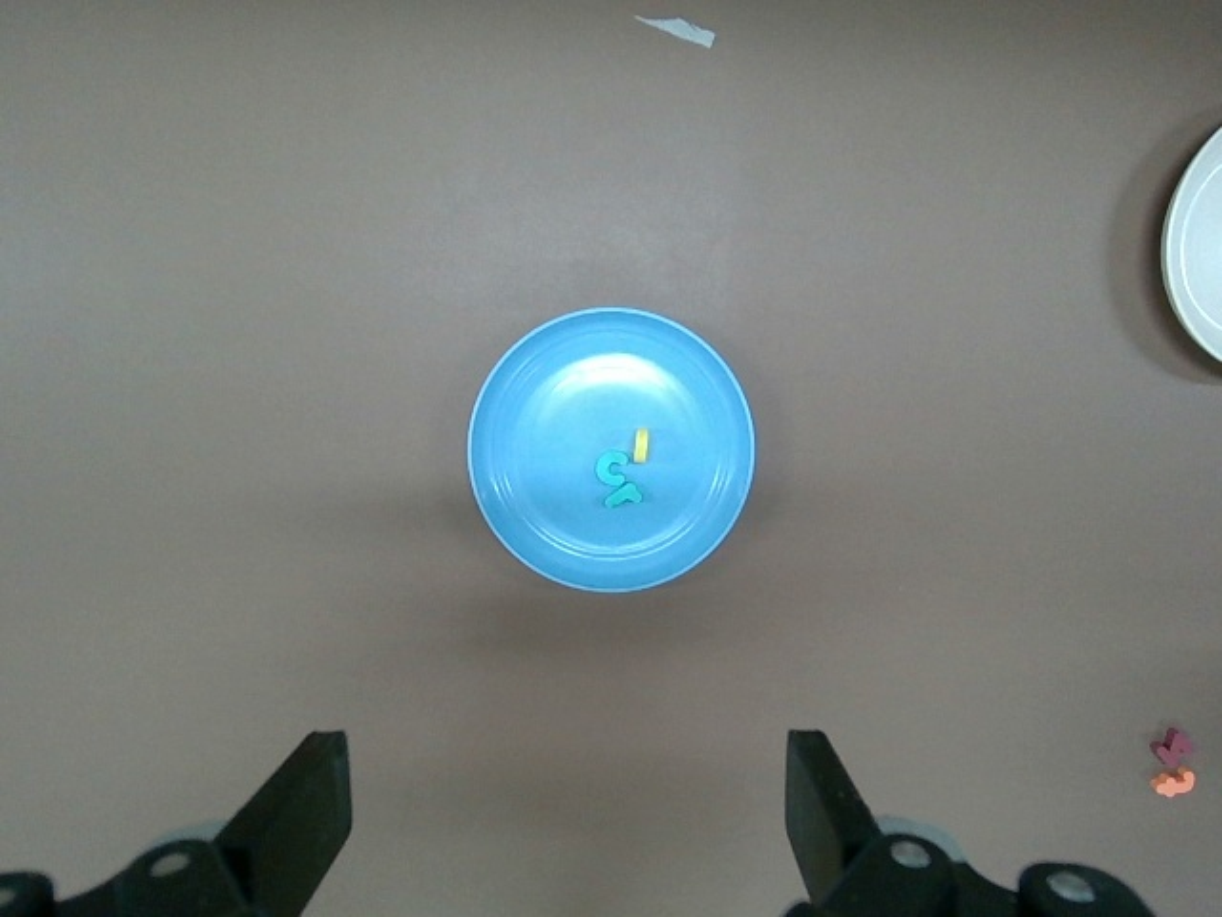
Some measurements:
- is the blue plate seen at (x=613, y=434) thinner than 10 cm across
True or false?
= false
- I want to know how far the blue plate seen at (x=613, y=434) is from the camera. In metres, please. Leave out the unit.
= 0.526
